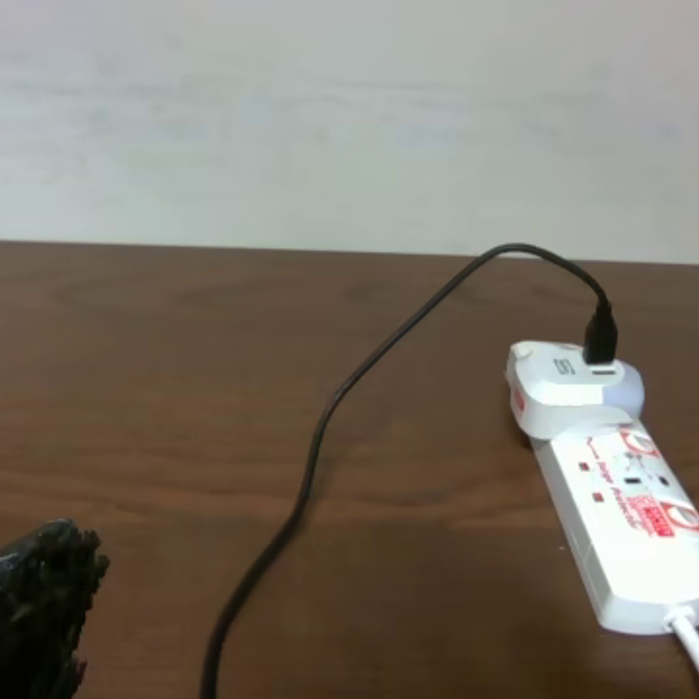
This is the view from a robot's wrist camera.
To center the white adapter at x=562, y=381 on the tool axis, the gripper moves 3.6in right and 3.4in down.
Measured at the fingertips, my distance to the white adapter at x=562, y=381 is 10.4in.
